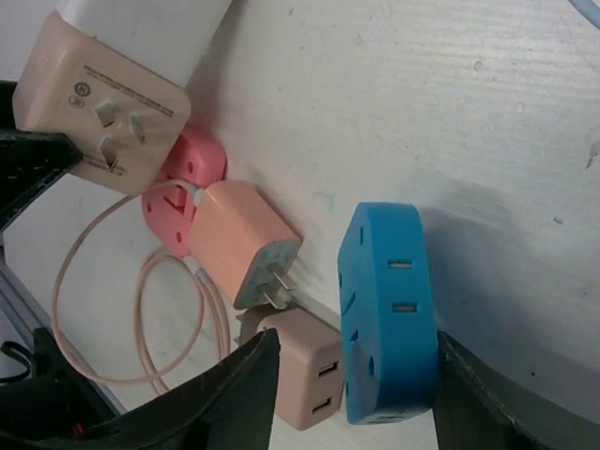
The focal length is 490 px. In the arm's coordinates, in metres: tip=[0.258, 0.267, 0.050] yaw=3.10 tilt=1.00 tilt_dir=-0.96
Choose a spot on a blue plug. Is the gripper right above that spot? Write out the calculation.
Blue plug: at (384, 315)
Going straight down, the gripper lands at: (352, 343)
Error right in the picture ≈ 0.020 m
Error up in the picture ≈ 0.013 m
Picture right, in the arm's axes = (cos(yaw), sin(yaw)) = (cos(3.10), sin(3.10)) = (-0.999, 0.042)
Picture up, in the arm's axes = (-sin(yaw), cos(yaw)) = (-0.042, -0.999)
Move = error right × picture right + error up × picture up = 0.020 × (-0.999, 0.042) + 0.013 × (-0.042, -0.999) = (-0.021, -0.012) m
Target = tip + move = (0.258, 0.267) + (-0.021, -0.012) = (0.237, 0.255) m
Distance to move = √((-0.021)² + (-0.012)²) = 0.024 m
Lined up (within 0.02 m)? 0.024 ≥ 0.02, so no
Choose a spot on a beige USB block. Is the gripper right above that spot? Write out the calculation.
Beige USB block: at (304, 376)
Going straight down, the gripper lands at: (352, 343)
Error right in the picture ≈ -0.040 m
Error up in the picture ≈ -0.024 m
Picture right, in the arm's axes = (cos(yaw), sin(yaw)) = (cos(3.10), sin(3.10)) = (-0.999, 0.042)
Picture up, in the arm's axes = (-sin(yaw), cos(yaw)) = (-0.042, -0.999)
Move = error right × picture right + error up × picture up = -0.040 × (-0.999, 0.042) + (-0.024) × (-0.042, -0.999) = (0.041, 0.022) m
Target = tip + move = (0.258, 0.267) + (0.041, 0.022) = (0.299, 0.289) m
Distance to move = √(0.041² + 0.022²) = 0.047 m
Lined up (within 0.02 m)? 0.047 ≥ 0.02, so no
